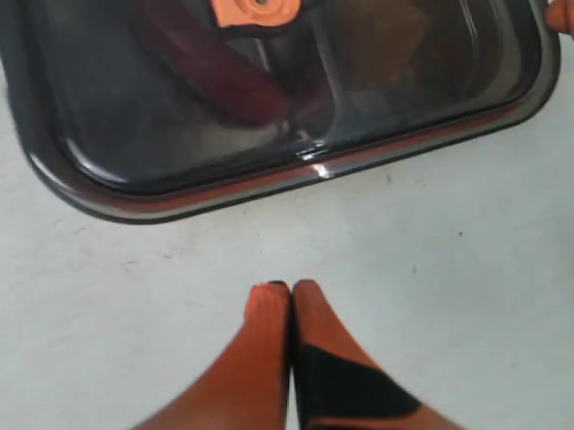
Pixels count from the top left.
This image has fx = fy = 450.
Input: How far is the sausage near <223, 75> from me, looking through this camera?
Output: Approximately 22.4 centimetres.
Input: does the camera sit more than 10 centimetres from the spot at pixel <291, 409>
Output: Yes.
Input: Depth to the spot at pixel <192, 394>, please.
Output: Approximately 7.0 centimetres.
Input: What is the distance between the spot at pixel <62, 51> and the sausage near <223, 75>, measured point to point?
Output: Approximately 7.8 centimetres.
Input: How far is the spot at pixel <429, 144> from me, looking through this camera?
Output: Approximately 20.4 centimetres.
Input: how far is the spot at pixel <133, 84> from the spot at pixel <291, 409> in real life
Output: Approximately 18.5 centimetres.
